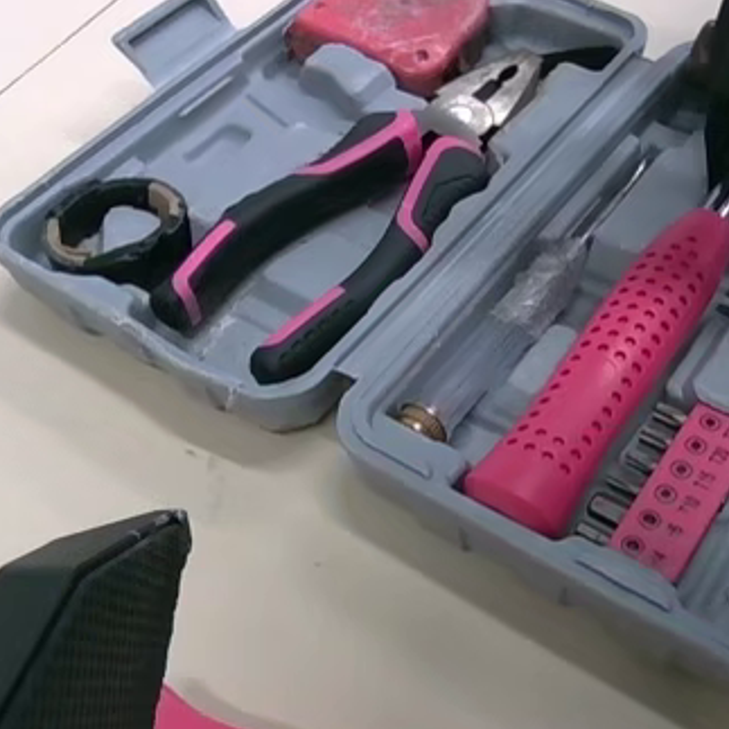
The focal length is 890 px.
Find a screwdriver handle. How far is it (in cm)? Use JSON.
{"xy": [536, 477], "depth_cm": 19.3}
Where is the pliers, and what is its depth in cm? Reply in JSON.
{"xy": [429, 145], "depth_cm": 27.6}
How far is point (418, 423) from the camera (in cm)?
21.1
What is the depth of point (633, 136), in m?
0.268
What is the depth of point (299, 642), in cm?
19.9
